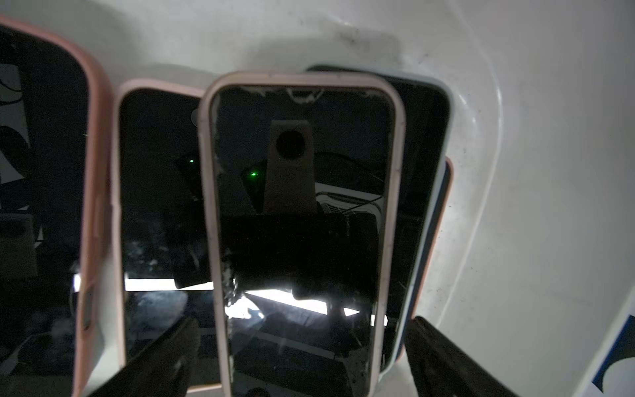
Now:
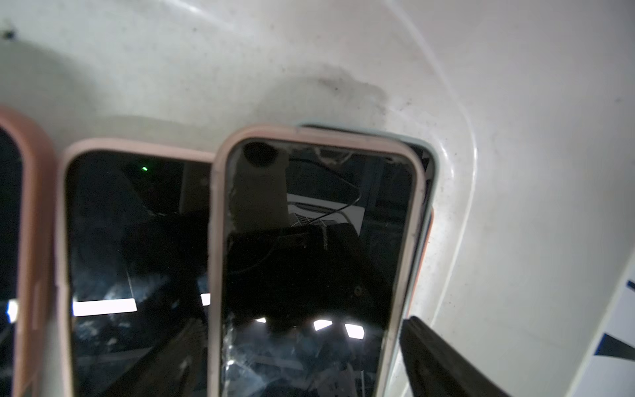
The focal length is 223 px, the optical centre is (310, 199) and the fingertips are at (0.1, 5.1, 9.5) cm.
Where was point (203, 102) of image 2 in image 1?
[229, 53]
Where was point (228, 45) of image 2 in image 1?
[252, 1]
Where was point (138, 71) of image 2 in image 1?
[175, 24]
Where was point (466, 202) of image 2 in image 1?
[491, 163]
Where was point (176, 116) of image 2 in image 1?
[206, 65]
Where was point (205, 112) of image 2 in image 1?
[232, 62]
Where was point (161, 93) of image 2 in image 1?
[194, 44]
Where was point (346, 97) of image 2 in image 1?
[362, 49]
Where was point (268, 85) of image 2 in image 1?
[288, 37]
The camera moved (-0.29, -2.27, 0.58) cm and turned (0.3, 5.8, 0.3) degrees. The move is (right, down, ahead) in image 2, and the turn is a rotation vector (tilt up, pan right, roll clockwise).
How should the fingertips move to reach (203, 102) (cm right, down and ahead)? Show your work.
Same point in image 1: (229, 53)
Lens distortion: small
Corrected for the turn = (229, 53) rotated by (-0.3, -5.8, -0.3) degrees = (202, 49)
Parallax in y = 49 − 102 = -53 px
Pixels from centre = 49 − 199 = -150 px
Depth = (focal length × move down − pixels from centre × move ahead) / parallax = (223 × (-2.27) − (-150) × 0.58) / (-53) = (-506.21 − (-87)) / (-53) = -419.21 / (-53) = 7.9 cm
Right of the camera ≈ -3.8 cm
Down from the camera ≈ -3.2 cm
From the fingertips = (right, down, depth) − fingertips = (-3.8, -3.2, 7.9) − (0.1, 5.1, 9.5) = (-3.9, -8.3, -1.6) cm
Between the fingers? no
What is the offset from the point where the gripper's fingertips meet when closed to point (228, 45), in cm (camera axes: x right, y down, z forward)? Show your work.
Same point in image 1: (252, 1)
Lens distortion: small
Corrected for the turn = (252, 1) rotated by (-0.3, -5.8, -0.3) degrees = (226, -3)
Parallax in y = -3 − 45 = -48 px
Pixels from centre = -3 − 199 = -202 px
Depth = (focal length × move down − pixels from centre × move ahead) / parallax = (223 × (-2.27) − (-202) × 0.58) / (-48) = (-506.21 − (-117.16)) / (-48) = -389.05 / (-48) = 8.1 cm
Right of the camera ≈ -3.0 cm
Down from the camera ≈ -5.2 cm
From the fingertips = (right, down, depth) − fingertips = (-3.0, -5.2, 8.1) − (0.1, 5.1, 9.5) = (-3.1, -10.3, -1.4) cm
Between the fingers? no
